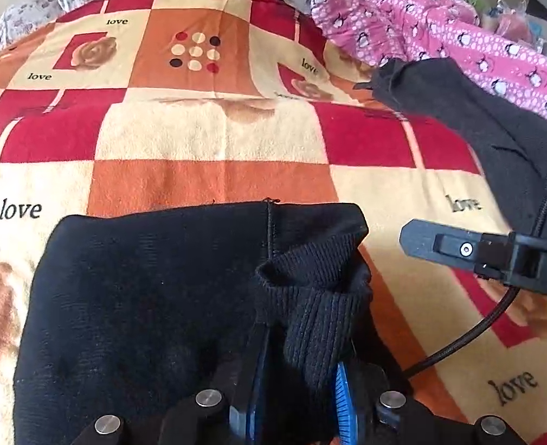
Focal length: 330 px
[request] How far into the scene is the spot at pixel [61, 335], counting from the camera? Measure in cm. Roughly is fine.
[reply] 11 centimeters
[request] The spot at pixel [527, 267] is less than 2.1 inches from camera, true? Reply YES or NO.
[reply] NO
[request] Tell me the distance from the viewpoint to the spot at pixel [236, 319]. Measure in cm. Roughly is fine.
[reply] 13 centimeters
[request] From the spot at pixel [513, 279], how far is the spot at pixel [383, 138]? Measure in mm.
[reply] 341 millimeters
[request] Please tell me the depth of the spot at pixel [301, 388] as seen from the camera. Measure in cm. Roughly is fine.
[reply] 10 centimeters
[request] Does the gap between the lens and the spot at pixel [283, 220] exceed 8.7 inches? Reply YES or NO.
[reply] NO
